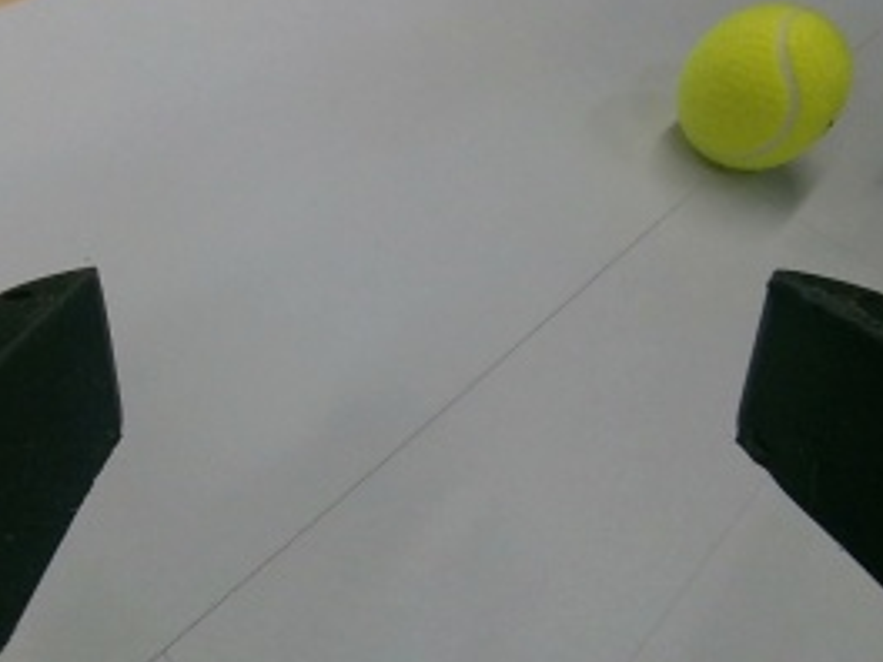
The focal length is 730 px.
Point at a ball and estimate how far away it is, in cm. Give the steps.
Location: (760, 81)
Endpoints: (708, 30), (817, 139)
Span in pixels = sqrt((817 - 708)^2 + (139 - 30)^2) = 154 px
Real span ≈ 6.3 cm
Depth = focal length * real span / span in pixels = 730 * 6.3 / 154 = 29.9 cm
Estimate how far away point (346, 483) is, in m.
0.224
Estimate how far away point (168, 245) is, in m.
0.272
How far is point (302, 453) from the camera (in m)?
0.228
